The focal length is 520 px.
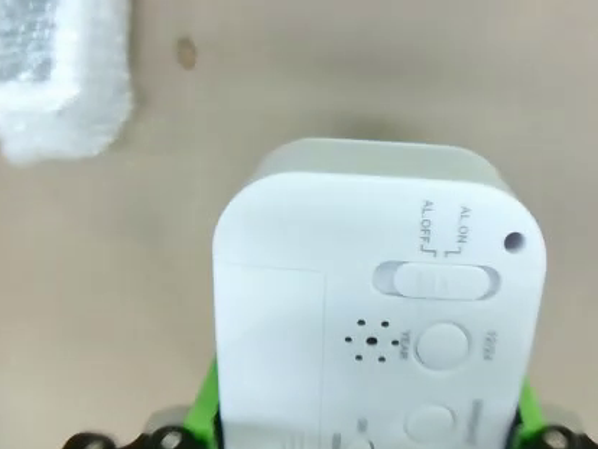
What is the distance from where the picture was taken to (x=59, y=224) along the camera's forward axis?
0.928 feet

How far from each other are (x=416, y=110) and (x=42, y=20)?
18.1 cm

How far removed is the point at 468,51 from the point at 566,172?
0.261ft

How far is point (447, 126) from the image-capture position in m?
0.245

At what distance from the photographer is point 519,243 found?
93 mm

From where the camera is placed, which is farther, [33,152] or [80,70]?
[33,152]

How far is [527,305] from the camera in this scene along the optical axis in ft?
0.308

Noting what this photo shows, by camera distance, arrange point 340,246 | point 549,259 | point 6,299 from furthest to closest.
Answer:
point 6,299, point 549,259, point 340,246

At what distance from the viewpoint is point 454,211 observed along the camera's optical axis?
9.1cm

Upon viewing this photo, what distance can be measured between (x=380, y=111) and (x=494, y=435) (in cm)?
17.7

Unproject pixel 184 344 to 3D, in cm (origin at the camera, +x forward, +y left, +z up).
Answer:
(29.0, 6.6, -6.8)

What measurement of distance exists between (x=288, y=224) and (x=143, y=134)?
0.193m

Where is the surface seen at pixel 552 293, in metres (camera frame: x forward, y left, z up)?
(0.257, -0.135, -0.038)

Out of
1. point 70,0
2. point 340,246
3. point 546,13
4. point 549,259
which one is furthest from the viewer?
point 549,259

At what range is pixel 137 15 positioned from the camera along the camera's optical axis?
25.0cm

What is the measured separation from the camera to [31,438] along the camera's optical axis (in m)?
0.326

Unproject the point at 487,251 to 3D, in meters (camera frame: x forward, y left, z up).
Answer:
(0.092, -0.034, -0.005)

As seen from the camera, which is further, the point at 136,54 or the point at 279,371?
the point at 136,54

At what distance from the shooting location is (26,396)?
0.317 meters

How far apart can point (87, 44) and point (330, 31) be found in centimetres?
11.4

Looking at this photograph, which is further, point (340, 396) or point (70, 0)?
point (70, 0)

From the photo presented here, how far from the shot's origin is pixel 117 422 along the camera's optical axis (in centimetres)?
31.0

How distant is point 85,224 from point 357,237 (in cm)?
22.8
